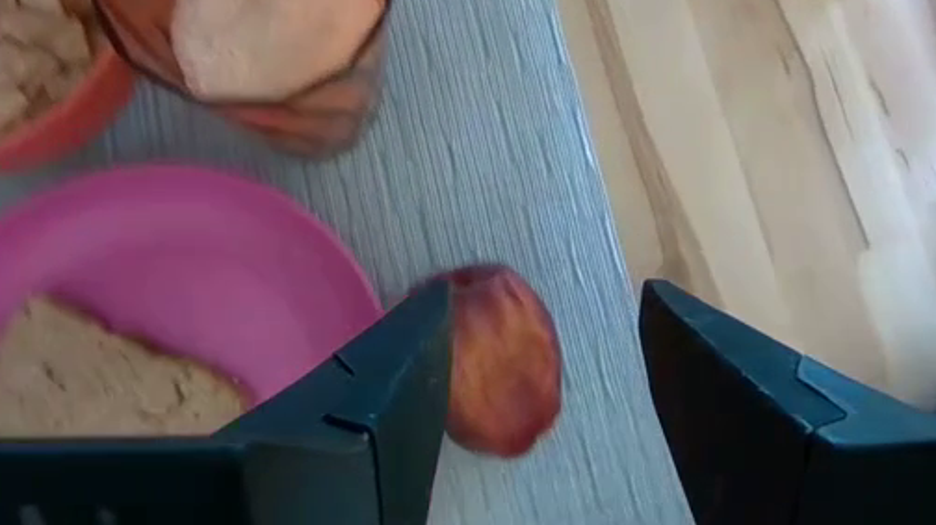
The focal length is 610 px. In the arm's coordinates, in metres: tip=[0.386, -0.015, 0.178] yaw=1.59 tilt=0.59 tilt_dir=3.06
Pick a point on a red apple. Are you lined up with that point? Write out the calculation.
Red apple: at (506, 357)
Going straight down, the gripper lands at: (509, 340)
Offset right in the image ≈ -0.001 m
Offset up in the image ≈ -0.006 m
Image right, in the arm's axes = (cos(yaw), sin(yaw)) = (cos(1.59), sin(1.59)) = (-0.019, 1.000)
Image up, in the arm's axes = (-sin(yaw), cos(yaw)) = (-1.000, -0.019)
Move = offset right * image right + offset up * image up = -0.001 * (-0.019, 1.000) + (-0.006) * (-1.000, -0.019) = (0.006, -0.001) m
New position = tip + move = (0.386, -0.015) + (0.006, -0.001) = (0.392, -0.016) m
Length of the move = sqrt(0.006^2 + (-0.001)^2) = 0.006 m
Lined up (within 0.02 m)? 0.006 < 0.02, so yes
